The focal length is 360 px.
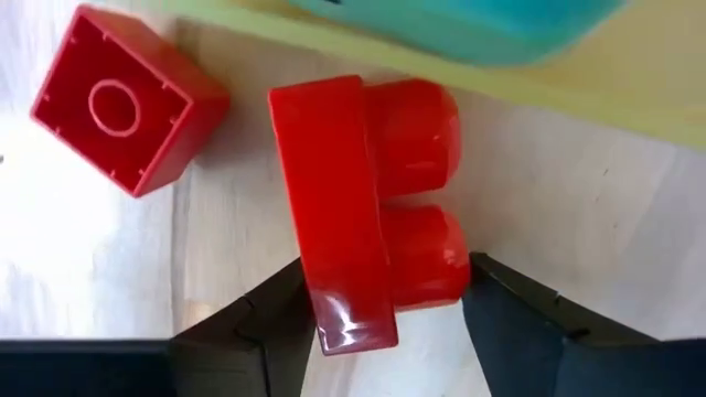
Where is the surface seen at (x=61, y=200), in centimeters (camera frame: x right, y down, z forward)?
(-9.9, 0.0, 11.9)

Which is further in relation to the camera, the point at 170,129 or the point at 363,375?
the point at 363,375

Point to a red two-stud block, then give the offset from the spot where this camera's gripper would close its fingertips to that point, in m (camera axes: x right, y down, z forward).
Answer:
(370,199), offset (-0.007, -0.020, -0.033)

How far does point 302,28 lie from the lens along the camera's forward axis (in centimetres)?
9.3

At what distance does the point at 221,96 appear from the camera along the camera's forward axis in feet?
0.308

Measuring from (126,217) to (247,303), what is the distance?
74mm

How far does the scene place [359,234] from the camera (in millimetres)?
78

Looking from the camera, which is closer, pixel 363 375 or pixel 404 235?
pixel 404 235

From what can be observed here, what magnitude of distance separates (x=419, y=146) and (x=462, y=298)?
0.148 feet

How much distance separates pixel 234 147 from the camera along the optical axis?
106 mm

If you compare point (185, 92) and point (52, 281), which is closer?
point (185, 92)

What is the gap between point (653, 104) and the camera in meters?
0.089

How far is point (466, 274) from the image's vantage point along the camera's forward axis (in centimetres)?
8.7

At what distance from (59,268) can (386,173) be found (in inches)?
5.02

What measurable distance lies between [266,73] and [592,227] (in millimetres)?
101

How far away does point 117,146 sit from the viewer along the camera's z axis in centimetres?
8.8

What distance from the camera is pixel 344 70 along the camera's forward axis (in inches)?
3.75

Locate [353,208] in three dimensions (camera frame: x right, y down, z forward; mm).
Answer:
(-1, 2, 77)
